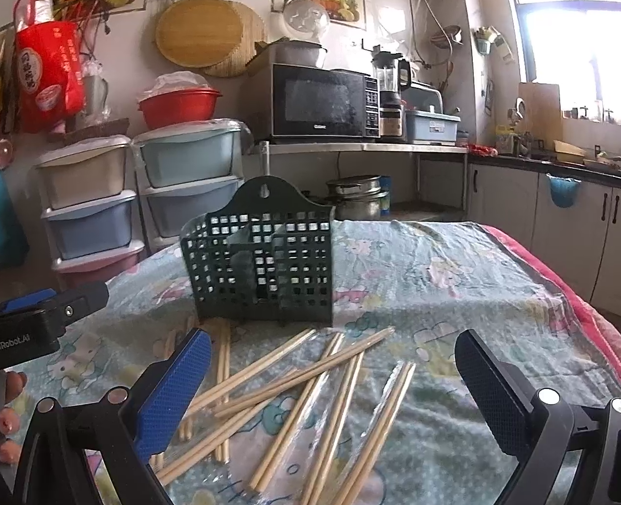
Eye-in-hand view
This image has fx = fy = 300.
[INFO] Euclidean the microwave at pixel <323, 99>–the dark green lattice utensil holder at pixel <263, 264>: 85.3 centimeters.
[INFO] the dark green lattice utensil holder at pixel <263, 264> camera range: 33.0 centimeters.
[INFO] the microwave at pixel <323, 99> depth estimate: 96.9 centimeters.
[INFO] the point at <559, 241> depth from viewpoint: 107.3 centimeters.
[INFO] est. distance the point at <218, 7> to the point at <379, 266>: 127.9 centimeters.
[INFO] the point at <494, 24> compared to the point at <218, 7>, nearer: The point at <218, 7>.
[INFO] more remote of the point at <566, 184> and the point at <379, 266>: The point at <566, 184>.
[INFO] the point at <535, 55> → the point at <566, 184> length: 125.1 centimeters.
